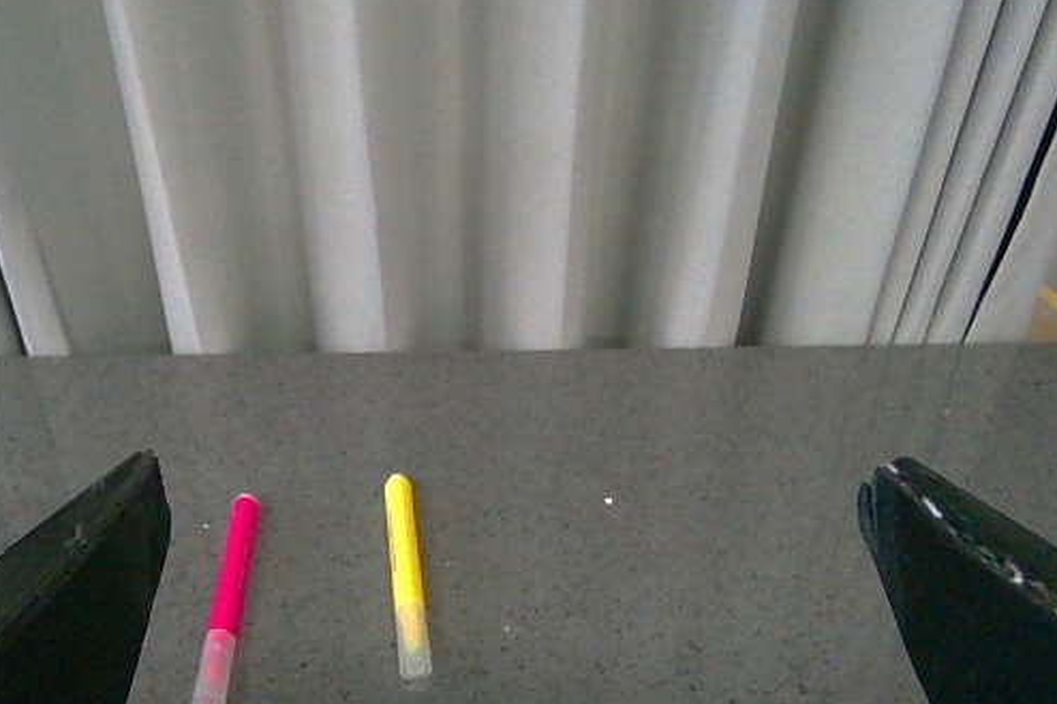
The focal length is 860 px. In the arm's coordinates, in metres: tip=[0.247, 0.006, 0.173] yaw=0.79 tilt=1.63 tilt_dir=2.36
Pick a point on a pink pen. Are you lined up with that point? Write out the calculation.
Pink pen: at (225, 591)
Going straight down, the gripper lands: below the picture
Error right in the picture: about -0.123 m
Error up in the picture: about 0.242 m
Picture right, in the arm's axes = (cos(yaw), sin(yaw)) = (cos(0.79), sin(0.79)) = (0.704, 0.710)
Picture up, in the arm's axes = (-sin(yaw), cos(yaw)) = (-0.710, 0.704)
Move = error right * picture right + error up * picture up = -0.123 * (0.704, 0.710) + 0.242 * (-0.710, 0.704) = (-0.258, 0.083) m
New position = tip + move = (0.247, 0.006) + (-0.258, 0.083) = (-0.011, 0.089) m
Length of the move = sqrt((-0.258)^2 + 0.083^2) = 0.271 m
Lined up (within 0.02 m)? 0.271 >= 0.02, so no
